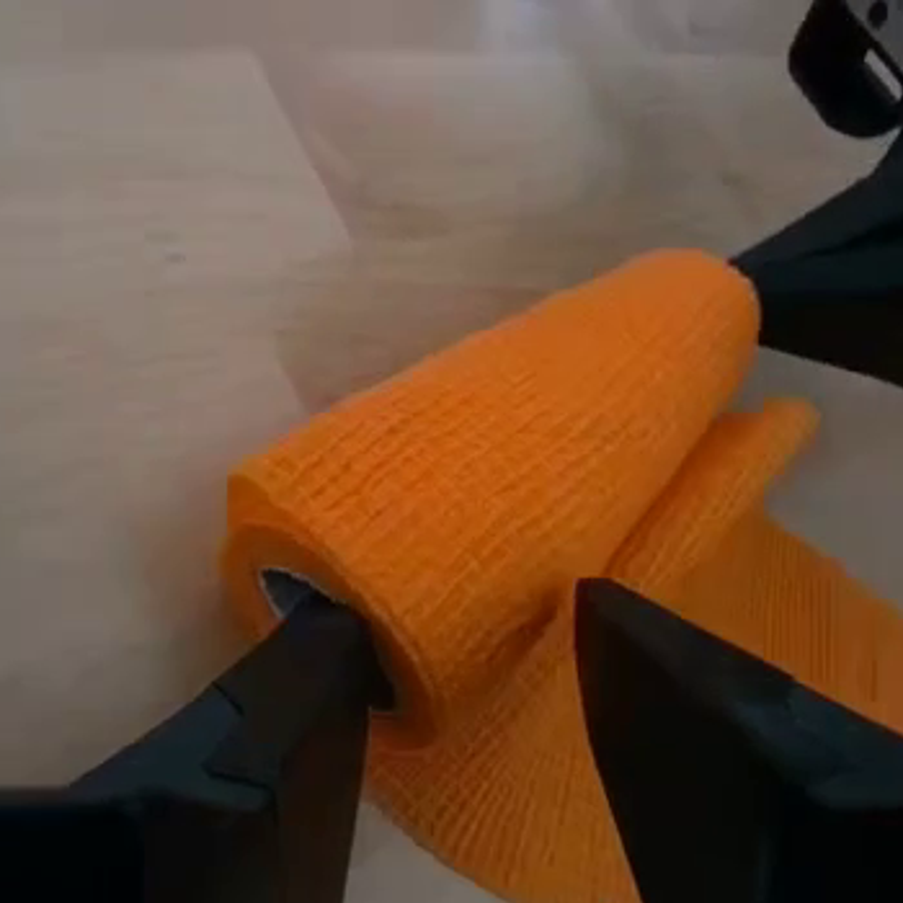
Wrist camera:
Input: How far the fingers are from the roll at column 483, row 504 (millimeters)? Digits only.
Output: 15
